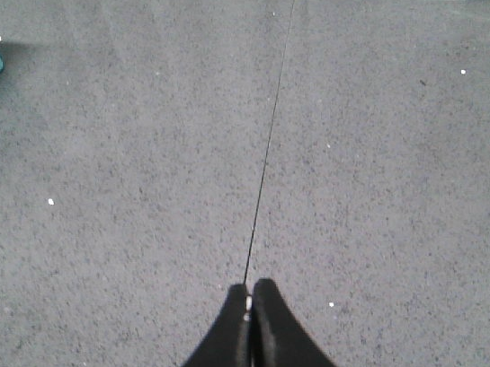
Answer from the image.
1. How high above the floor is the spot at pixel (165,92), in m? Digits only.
0.000
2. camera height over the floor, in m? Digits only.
0.340
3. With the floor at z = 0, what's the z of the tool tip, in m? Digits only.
0.228
